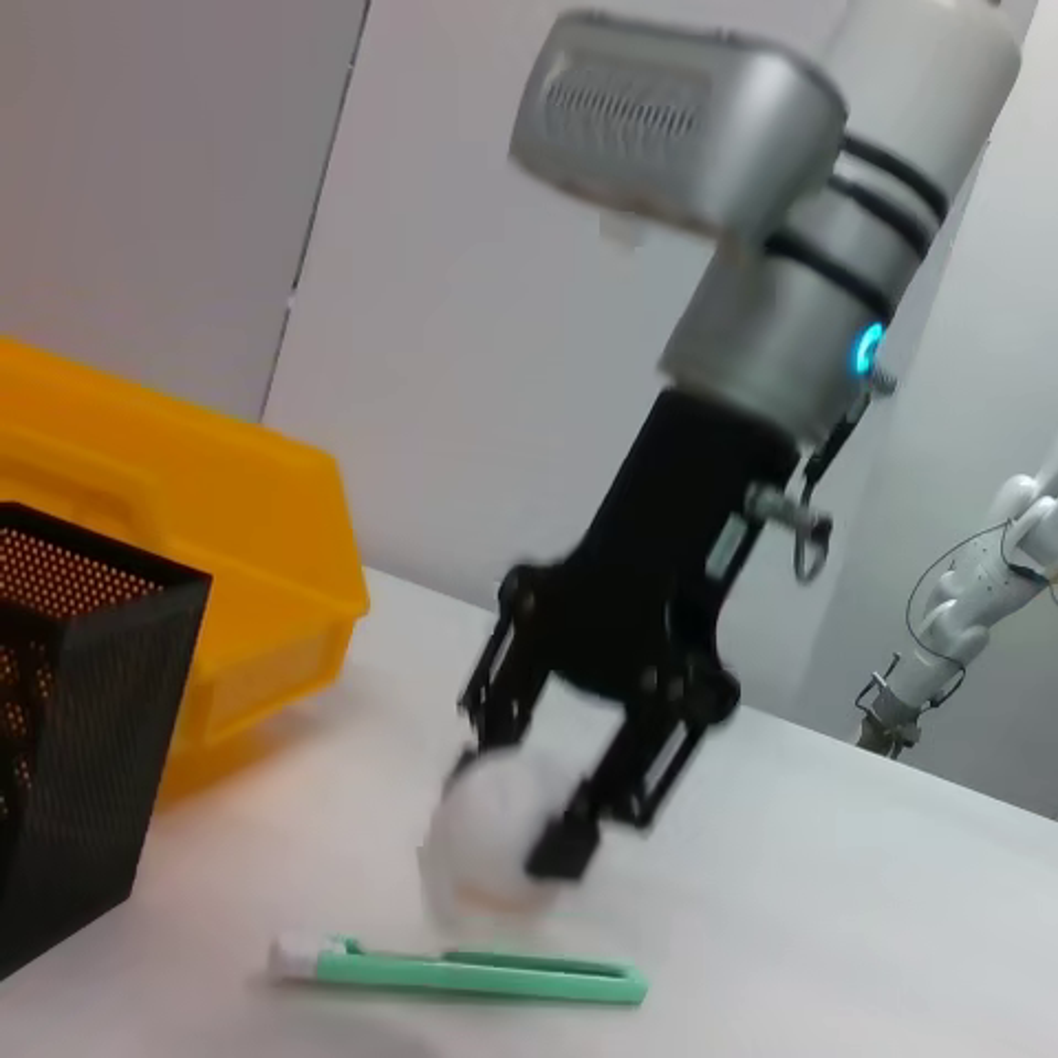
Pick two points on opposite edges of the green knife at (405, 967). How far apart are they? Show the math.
Real size ≈ 12.6 cm
Edges: (270, 954), (647, 991)
Apparent size = sqrt((647 - 270)^2 + (991 - 954)^2) = 379 px
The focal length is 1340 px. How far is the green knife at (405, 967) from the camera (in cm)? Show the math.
Depth = focal length * real size / apparent size = 1340 * 12.6 / 379 = 44.5 cm
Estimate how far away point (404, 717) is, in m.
0.65
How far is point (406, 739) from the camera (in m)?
0.62
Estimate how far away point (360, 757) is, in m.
0.59
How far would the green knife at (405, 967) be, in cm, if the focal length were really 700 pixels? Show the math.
Depth = focal length * real size / apparent size = 700 * 12.6 / 379 = 23.3 cm
